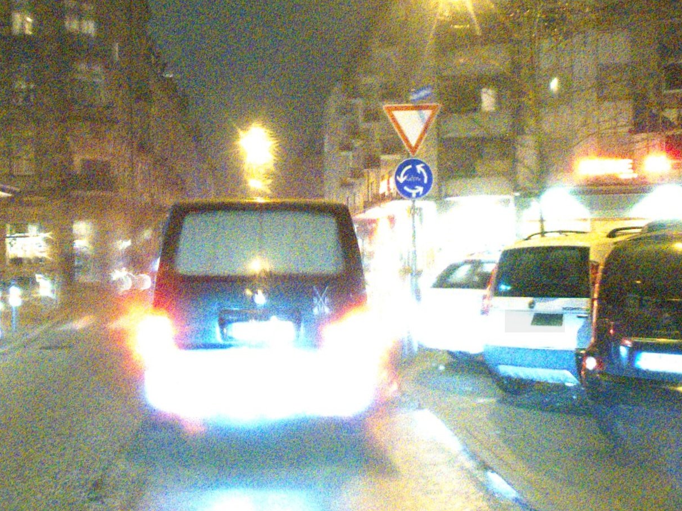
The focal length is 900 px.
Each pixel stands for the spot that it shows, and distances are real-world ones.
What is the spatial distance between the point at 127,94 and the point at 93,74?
10051 mm

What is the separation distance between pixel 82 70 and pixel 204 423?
42.4 meters

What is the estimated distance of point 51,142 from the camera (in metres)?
45.8

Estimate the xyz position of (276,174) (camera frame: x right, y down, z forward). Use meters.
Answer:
(-0.50, -0.60, 6.95)

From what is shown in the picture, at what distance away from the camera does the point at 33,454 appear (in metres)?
6.88

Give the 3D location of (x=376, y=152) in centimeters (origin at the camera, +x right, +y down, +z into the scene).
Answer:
(51, -145, 1347)

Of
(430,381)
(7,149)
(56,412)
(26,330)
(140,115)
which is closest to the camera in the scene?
(56,412)

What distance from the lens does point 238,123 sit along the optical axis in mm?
6898

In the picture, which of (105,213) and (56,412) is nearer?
(56,412)

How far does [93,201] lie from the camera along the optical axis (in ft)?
155

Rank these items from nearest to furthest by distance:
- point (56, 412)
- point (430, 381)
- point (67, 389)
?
point (56, 412), point (67, 389), point (430, 381)

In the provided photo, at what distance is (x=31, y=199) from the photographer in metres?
45.6

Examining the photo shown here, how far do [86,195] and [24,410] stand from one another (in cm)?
3892

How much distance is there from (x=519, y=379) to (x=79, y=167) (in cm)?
4126

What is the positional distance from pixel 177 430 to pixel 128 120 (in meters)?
53.6

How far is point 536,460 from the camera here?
6.81 metres

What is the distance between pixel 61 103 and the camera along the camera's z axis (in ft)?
150

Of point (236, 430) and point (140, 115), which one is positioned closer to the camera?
point (236, 430)

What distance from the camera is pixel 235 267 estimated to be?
6.97 m

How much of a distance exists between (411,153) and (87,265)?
35.4 meters

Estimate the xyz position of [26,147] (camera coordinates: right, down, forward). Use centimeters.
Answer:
(-1623, -533, 4576)

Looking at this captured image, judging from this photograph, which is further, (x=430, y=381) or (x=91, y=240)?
(x=91, y=240)

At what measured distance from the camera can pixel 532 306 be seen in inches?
352
